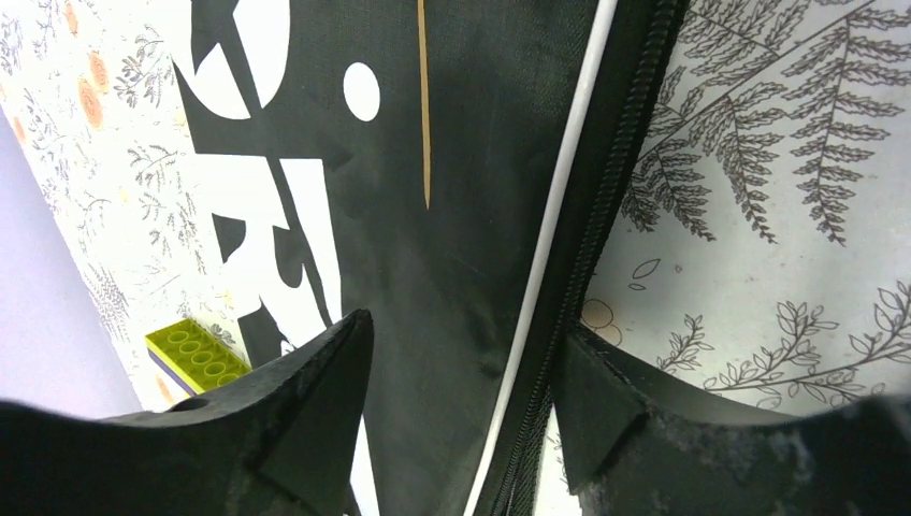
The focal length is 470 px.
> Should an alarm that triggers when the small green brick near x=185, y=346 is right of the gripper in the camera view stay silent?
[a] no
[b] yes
[b]
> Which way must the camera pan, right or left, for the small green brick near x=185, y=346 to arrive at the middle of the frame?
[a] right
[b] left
[b]
